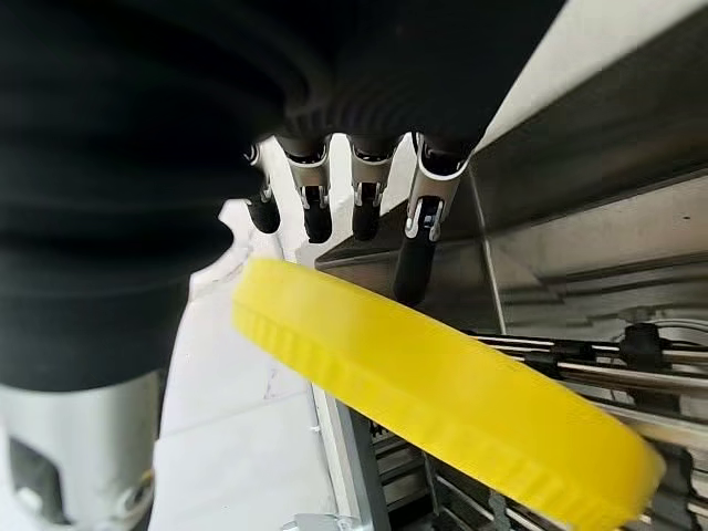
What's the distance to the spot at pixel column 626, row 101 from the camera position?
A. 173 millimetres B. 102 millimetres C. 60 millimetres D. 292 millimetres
A. 173 millimetres
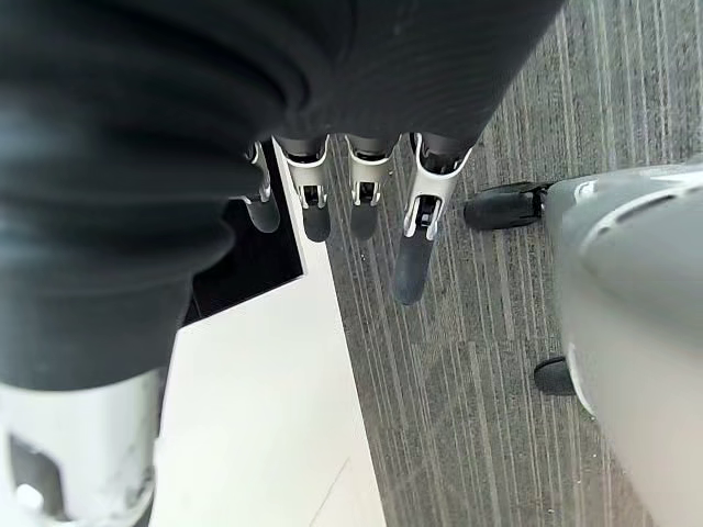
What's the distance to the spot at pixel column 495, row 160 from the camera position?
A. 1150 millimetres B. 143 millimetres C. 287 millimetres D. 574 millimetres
D. 574 millimetres
